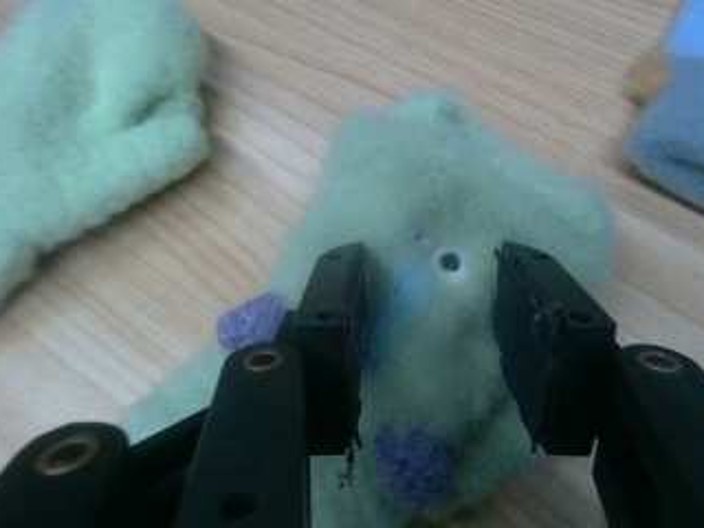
1. When you look at this photo, can you tell me which of the two, the spot at pixel (608,410) or the spot at pixel (500,410), is positioned farther away from the camera that took it? Use a full sentence.
Given the spot at pixel (608,410) and the spot at pixel (500,410), the farther one from the lens is the spot at pixel (500,410).
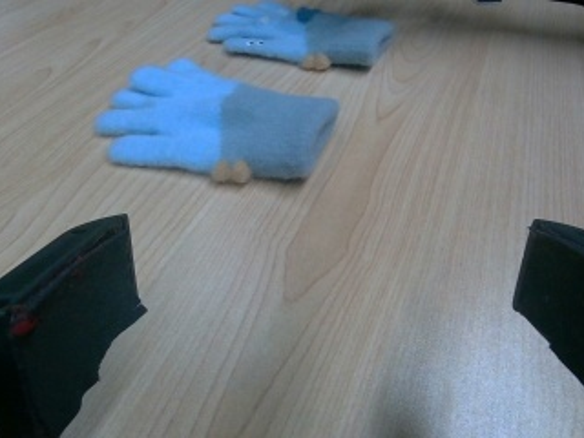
2. When you look at this photo, can you tell me which of the two, the spot at pixel (550,261) or the spot at pixel (464,112), is positioned farther away from the camera that took it? Use a full sentence.
Given the spot at pixel (550,261) and the spot at pixel (464,112), the farther one from the lens is the spot at pixel (464,112).
